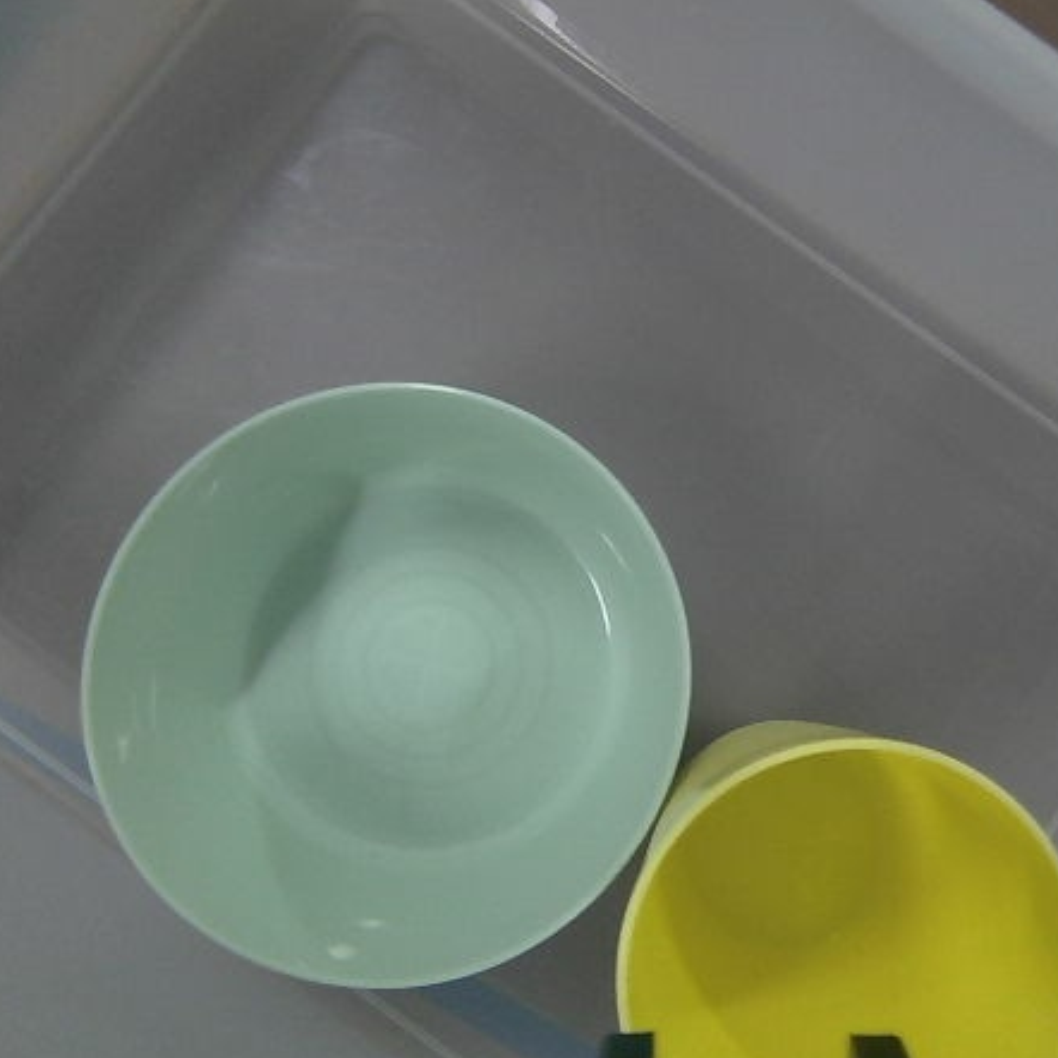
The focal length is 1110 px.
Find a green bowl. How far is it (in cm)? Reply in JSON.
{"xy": [388, 661], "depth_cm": 26.7}
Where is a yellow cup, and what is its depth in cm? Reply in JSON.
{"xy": [841, 884], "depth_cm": 25.4}
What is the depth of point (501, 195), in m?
0.279
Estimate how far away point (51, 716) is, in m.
0.265
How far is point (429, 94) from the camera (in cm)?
28.0
